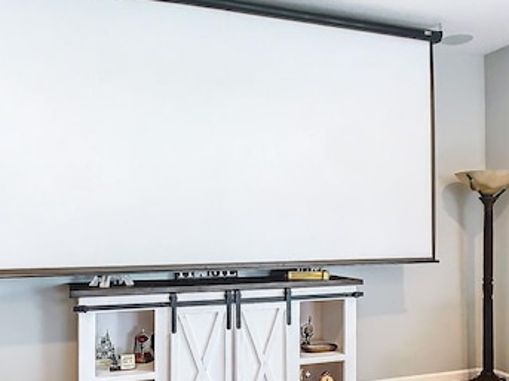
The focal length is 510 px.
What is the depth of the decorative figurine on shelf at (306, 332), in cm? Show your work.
Endpoints: (308, 316), (307, 345)
True size ≈ 21.0 cm
Size in pixels = √((308 − 307)² + (345 − 316)²) = 29 px
Distance = focal length × true size / size in pixels = 510 × 21.0 / 29 = 369.3 cm
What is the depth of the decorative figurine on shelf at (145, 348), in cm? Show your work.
Endpoints: (143, 329), (143, 363)
True size ≈ 21.9 cm
Size in pixels = 363 − 329 = 34 px
Distance = focal length × true size / size in pixels = 510 × 21.9 / 34 = 328.5 cm
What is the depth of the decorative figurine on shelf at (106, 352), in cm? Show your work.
Endpoints: (106, 330), (112, 370)
True size ≈ 25.4 cm
Size in pixels = √((112 − 106)² + (370 − 330)²) = 40 px
Distance = focal length × true size / size in pixels = 510 × 25.4 / 40 = 323.9 cm
